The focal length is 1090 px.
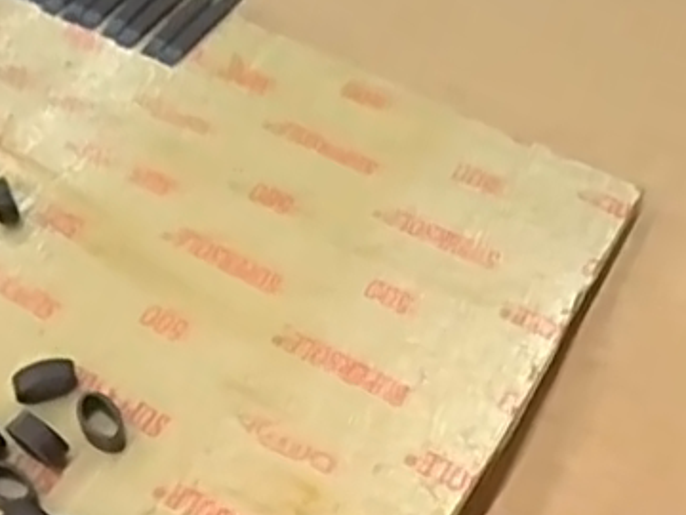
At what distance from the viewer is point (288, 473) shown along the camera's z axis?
369 mm

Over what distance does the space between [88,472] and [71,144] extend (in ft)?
0.516

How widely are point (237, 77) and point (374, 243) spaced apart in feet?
0.371

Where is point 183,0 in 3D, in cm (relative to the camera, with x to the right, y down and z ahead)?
(-7.6, -12.3, 51.9)

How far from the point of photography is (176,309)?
1.357ft

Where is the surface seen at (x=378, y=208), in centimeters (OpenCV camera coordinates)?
(1.4, -2.0, 44.7)

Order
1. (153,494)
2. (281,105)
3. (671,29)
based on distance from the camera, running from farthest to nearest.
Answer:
(671,29) > (281,105) > (153,494)

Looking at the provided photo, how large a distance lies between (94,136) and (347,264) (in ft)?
0.425

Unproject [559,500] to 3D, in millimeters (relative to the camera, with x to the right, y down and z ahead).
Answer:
(76, 85, 383)

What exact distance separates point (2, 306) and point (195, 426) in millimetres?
94

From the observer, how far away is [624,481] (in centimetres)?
38.7

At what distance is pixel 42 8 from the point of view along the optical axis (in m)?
0.519

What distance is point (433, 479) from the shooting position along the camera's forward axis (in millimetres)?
368

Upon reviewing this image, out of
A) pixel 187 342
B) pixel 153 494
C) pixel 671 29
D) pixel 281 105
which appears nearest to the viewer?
pixel 153 494

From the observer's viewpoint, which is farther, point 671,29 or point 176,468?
point 671,29

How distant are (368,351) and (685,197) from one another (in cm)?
16.0

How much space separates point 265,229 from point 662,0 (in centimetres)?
25.3

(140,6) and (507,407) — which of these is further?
(140,6)

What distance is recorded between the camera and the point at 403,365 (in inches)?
15.60

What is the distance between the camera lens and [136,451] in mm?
375

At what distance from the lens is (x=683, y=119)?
0.484 meters

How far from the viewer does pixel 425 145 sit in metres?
0.470

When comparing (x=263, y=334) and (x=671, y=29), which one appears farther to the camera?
(x=671, y=29)
